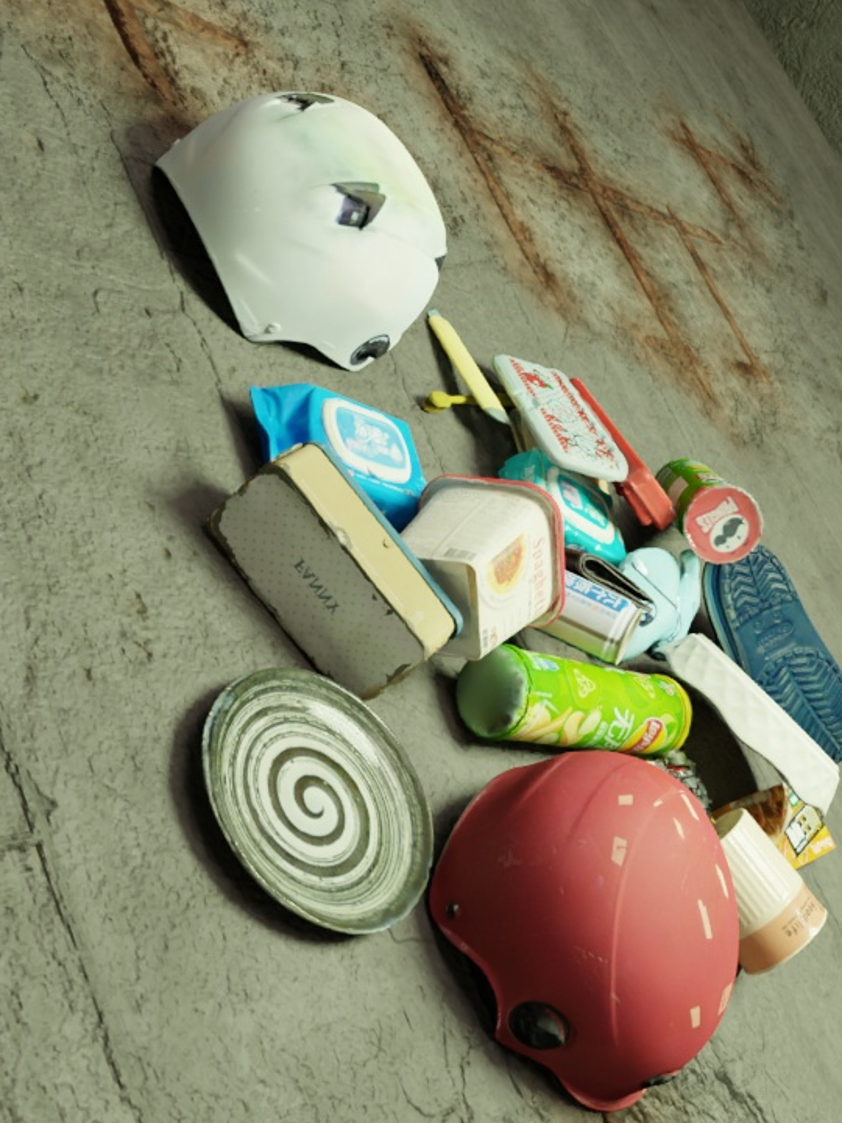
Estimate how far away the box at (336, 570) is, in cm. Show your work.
Edge pixels: (254, 473), (411, 670)
Physical span across the line of sight ≈ 17.0 cm
Span in pixels = √((411 − 254)² + (670 − 473)²) = 252 px
Focal length ≈ 1430 px
Depth = focal length × physical span ÷ span in pixels = 1430 × 17.0 ÷ 252 = 96.5 cm
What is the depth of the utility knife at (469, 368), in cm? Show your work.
Edge pixels: (430, 310), (506, 424)
Physical span across the line of sight ≈ 12.6 cm
Span in pixels = √((506 − 430)² + (424 − 310)²) = 137 px
Depth = focal length × physical span ÷ span in pixels = 1430 × 12.6 ÷ 137 = 131.5 cm
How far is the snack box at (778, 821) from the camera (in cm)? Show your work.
Edge pixels: (738, 799), (833, 851)
Physical span across the line of sight ≈ 9.8 cm
Span in pixels = √((833 − 738)² + (851 − 799)²) = 108 px
Depth = focal length × physical span ÷ span in pixels = 1430 × 9.8 ÷ 108 = 129.8 cm
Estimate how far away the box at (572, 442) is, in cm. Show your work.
Edge pixels: (515, 357), (646, 526)
Physical span across the line of sight ≈ 19.8 cm
Span in pixels = √((646 − 515)² + (526 − 357)²) = 214 px
Depth = focal length × physical span ÷ span in pixels = 1430 × 19.8 ÷ 214 = 132.3 cm
